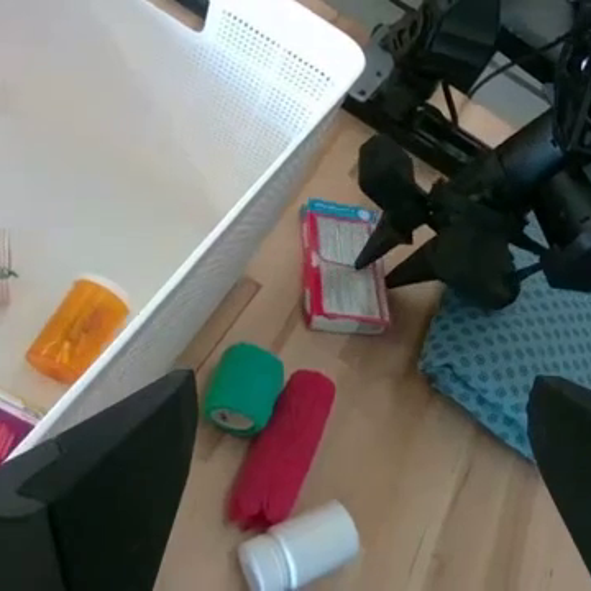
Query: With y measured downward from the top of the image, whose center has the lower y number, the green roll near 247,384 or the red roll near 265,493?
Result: The green roll
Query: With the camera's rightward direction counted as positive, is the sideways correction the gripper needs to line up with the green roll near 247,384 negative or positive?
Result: Negative
